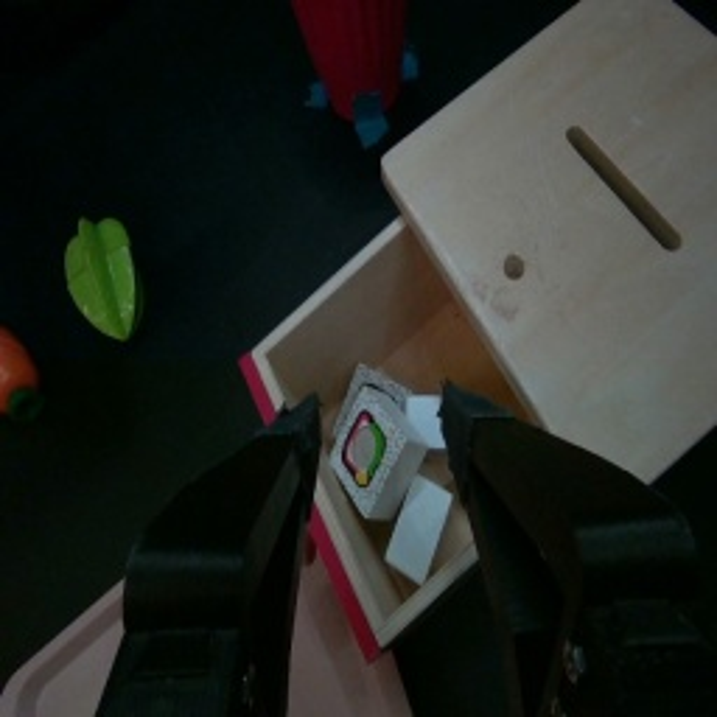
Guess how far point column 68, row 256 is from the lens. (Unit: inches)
13.2in

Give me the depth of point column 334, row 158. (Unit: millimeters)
360mm

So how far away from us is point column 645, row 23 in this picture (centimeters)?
21.6cm

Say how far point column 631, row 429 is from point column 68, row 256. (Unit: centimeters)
37.8cm

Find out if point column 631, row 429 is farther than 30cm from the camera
nope

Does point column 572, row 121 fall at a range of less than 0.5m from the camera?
yep

